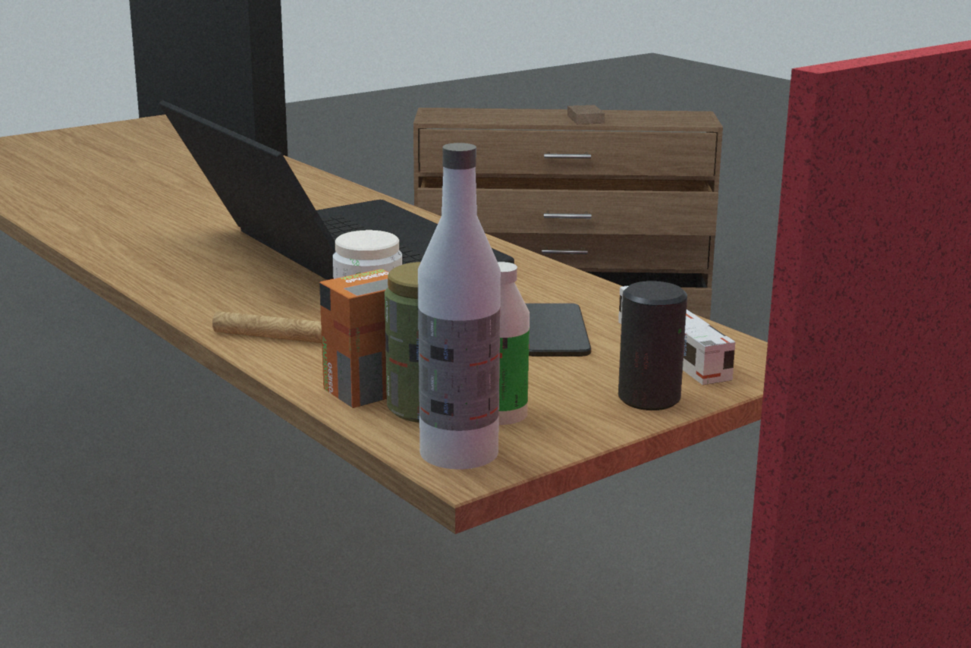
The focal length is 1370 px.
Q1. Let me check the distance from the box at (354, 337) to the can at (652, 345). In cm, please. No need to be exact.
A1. 30cm.

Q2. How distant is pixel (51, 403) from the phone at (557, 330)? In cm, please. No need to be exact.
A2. 191cm.

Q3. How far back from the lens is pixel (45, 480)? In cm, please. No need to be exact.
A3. 281cm.

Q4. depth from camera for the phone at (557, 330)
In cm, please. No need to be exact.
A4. 161cm.

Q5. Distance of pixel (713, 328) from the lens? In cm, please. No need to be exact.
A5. 151cm.

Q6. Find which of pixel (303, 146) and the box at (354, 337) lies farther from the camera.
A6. Pixel (303, 146).

